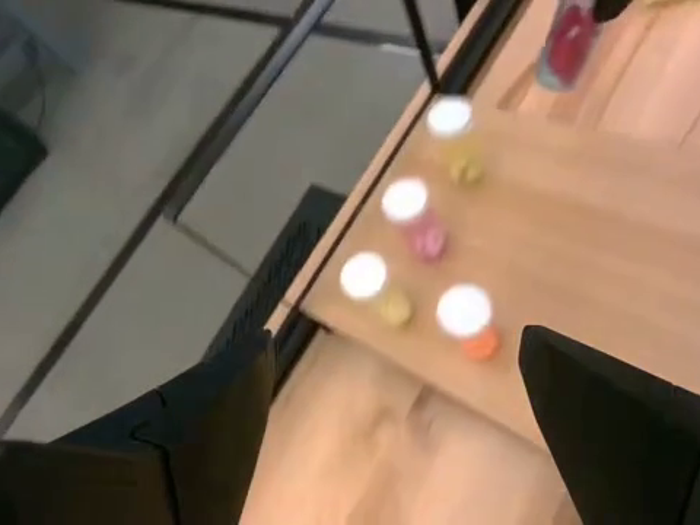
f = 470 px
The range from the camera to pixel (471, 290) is 0.23 meters.
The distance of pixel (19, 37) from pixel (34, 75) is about 0.21 meters.
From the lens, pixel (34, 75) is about 2.56 meters away.
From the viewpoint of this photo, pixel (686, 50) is 0.36 meters away.
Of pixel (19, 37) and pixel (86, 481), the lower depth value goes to pixel (86, 481).
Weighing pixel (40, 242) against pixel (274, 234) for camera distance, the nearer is pixel (274, 234).
